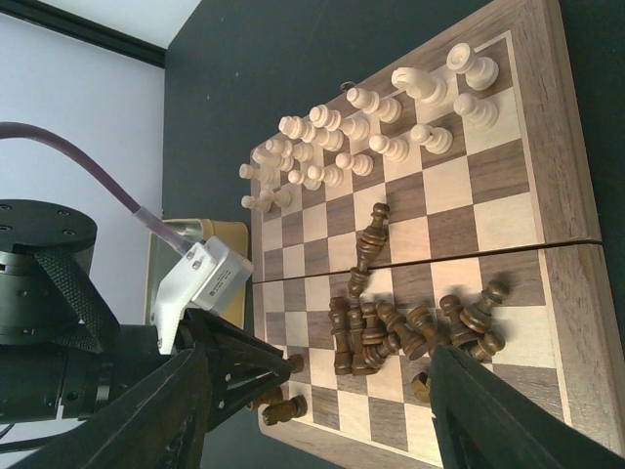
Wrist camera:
camera distance: the point at 563,231 less than the point at 290,152?
=> Yes.
Can you estimate how far the point at 345,362 is from the point at 508,65?
=> ~20.8 centimeters.
So how far away from us is the point at 519,146 in this picture?
=> ~20.1 centimeters.
